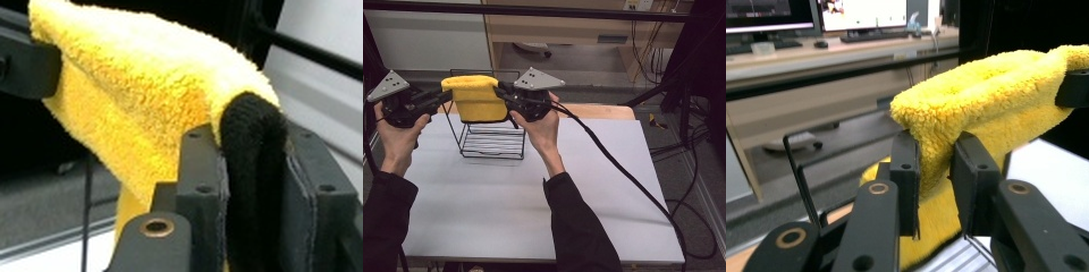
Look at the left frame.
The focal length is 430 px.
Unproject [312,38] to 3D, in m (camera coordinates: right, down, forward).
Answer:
(0.472, -0.350, 1.506)

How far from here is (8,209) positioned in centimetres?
157.5

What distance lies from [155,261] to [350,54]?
58.32 inches

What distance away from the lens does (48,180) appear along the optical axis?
69.78 inches

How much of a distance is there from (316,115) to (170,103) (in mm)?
1526

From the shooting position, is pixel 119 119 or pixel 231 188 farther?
pixel 119 119

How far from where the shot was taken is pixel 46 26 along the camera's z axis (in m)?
0.175

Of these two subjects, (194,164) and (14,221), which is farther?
(14,221)

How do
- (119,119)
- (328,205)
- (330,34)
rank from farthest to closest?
(330,34), (119,119), (328,205)

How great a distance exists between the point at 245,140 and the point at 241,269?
1.09 inches

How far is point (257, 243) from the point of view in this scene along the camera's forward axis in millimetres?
90

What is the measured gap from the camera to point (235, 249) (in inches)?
3.60

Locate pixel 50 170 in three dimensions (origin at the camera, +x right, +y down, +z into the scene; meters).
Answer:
(-0.546, 0.145, 1.836)

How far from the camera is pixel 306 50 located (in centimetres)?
120.4

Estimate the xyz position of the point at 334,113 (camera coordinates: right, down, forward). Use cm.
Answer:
(54.9, -8.1, 150.4)

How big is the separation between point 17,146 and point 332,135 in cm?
112.2

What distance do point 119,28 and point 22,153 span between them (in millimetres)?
1505

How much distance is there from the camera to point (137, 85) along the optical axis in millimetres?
138

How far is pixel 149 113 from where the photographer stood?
13.8 centimetres

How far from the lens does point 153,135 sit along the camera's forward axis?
0.143 metres

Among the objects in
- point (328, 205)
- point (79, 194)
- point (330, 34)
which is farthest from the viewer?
point (79, 194)

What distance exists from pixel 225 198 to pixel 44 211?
1.627 meters

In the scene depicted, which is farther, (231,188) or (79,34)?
(79,34)
